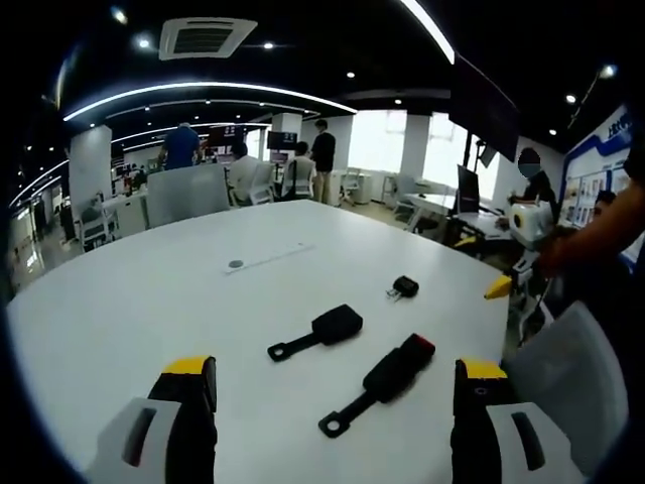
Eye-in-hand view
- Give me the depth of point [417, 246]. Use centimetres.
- 71.8 cm
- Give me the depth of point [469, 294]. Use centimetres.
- 45.8 cm
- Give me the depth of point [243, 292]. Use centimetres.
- 40.3 cm
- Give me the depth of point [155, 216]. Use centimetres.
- 76.5 cm
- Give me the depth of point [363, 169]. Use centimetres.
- 467.9 cm
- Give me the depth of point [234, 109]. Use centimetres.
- 443.2 cm
